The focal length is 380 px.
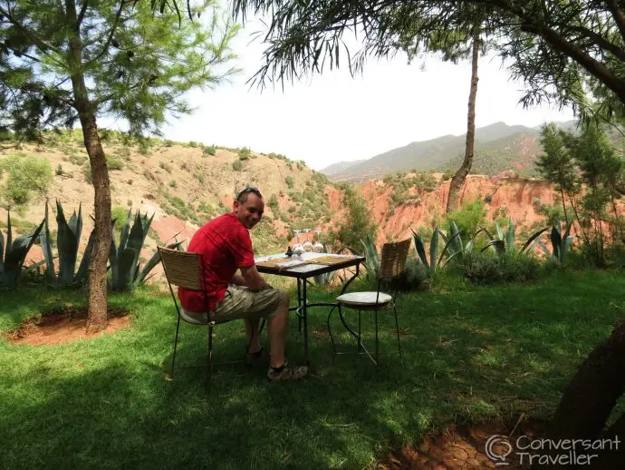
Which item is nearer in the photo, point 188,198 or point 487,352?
point 487,352

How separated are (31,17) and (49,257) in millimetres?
2823

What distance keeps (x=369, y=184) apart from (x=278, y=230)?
973cm

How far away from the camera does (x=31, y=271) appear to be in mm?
5355

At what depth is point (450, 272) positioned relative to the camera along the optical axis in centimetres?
571

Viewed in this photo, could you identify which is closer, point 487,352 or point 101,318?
point 487,352

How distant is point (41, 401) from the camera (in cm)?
237

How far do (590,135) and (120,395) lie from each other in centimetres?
872

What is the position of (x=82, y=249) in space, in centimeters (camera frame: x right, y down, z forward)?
(-976, 60, 1617)

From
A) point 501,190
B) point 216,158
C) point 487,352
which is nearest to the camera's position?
point 487,352

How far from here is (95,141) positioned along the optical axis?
150 inches

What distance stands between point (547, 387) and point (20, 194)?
65.5ft

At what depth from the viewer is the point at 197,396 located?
238 cm

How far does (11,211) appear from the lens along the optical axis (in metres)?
15.7

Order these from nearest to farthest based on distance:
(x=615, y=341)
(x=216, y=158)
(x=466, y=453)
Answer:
(x=615, y=341) < (x=466, y=453) < (x=216, y=158)

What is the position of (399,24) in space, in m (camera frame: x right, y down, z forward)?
(0.56, -1.35, 2.45)

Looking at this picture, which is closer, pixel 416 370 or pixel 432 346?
pixel 416 370

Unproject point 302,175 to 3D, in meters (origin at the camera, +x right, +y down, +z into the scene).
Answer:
(-0.96, -5.96, 38.22)

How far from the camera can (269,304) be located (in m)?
2.54

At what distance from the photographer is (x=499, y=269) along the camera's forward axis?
17.6 ft

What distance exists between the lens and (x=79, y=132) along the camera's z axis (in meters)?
24.4

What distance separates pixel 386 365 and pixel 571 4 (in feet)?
8.45

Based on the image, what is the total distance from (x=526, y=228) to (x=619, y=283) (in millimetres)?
19138
